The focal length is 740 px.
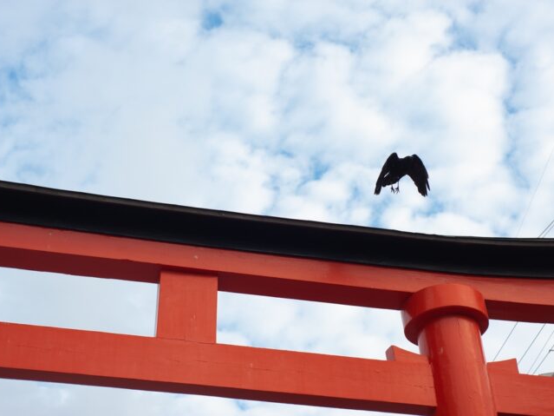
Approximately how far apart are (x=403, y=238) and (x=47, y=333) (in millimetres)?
2510

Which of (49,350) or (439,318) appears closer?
(49,350)

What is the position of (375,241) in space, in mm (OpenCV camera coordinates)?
(702, 240, 5293)

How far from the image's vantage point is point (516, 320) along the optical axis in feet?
18.1

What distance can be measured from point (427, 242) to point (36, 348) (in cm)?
276

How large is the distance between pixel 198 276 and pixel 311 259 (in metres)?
0.83

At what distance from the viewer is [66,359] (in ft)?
13.8

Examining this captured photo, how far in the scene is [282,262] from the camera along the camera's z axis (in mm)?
5153

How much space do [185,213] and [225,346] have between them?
0.98m

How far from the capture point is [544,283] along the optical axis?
5479 millimetres

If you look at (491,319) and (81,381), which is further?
(491,319)

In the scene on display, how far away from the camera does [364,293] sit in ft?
17.1

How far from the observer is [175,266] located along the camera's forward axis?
4903mm

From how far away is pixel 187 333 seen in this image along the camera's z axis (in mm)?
4571

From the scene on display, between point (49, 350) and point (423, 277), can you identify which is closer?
point (49, 350)

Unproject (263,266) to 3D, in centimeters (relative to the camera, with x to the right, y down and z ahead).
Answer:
(-9, 40, 509)

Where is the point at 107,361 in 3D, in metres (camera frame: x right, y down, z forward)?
(-0.97, 0.88, 4.25)

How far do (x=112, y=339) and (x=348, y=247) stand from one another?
1.81 meters

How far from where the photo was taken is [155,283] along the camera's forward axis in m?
5.02

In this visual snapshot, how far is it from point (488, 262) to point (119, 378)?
2816 millimetres

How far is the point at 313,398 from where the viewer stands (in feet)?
14.8
